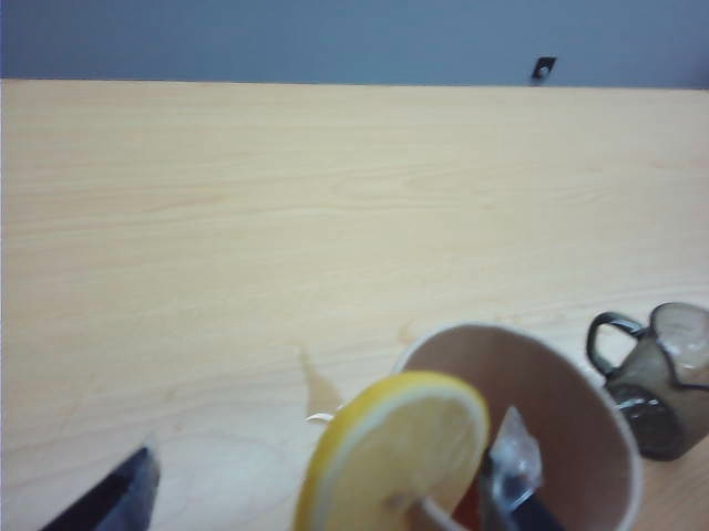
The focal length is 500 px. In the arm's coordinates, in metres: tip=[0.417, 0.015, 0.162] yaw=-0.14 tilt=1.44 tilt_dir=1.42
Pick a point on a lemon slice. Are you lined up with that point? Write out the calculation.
Lemon slice: at (393, 454)
Going straight down, the gripper lands at: (309, 517)
Gap right in the picture ≈ 0.018 m
Gap up in the picture ≈ 0.015 m
Picture right, in the arm's axes = (cos(yaw), sin(yaw)) = (cos(-0.14), sin(-0.14)) = (0.990, -0.140)
Picture up, in the arm's axes = (-sin(yaw), cos(yaw)) = (0.140, 0.990)
Move = gap right × picture right + gap up × picture up = 0.018 × (0.990, -0.140) + 0.015 × (0.140, 0.990) = (0.020, 0.012) m
Target = tip + move = (0.417, 0.015) + (0.020, 0.012) = (0.437, 0.027) m
Length of the move = √(0.020² + 0.012²) = 0.023 m
Lined up (within 0.02 m)? 0.023 ≥ 0.02, so no
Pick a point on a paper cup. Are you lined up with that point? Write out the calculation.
Paper cup: at (576, 433)
Going straight down, the gripper lands at: (309, 517)
Gap right in the picture ≈ 0.083 m
Gap up in the picture ≈ 0.046 m
Picture right, in the arm's axes = (cos(yaw), sin(yaw)) = (cos(-0.14), sin(-0.14)) = (0.990, -0.140)
Picture up, in the arm's axes = (-sin(yaw), cos(yaw)) = (0.140, 0.990)
Move = gap right × picture right + gap up × picture up = 0.083 × (0.990, -0.140) + 0.046 × (0.140, 0.990) = (0.089, 0.034) m
Target = tip + move = (0.417, 0.015) + (0.089, 0.034) = (0.506, 0.049) m
Length of the move = √(0.089² + 0.034²) = 0.095 m
Lined up (within 0.02 m)? 0.095 ≥ 0.02, so no
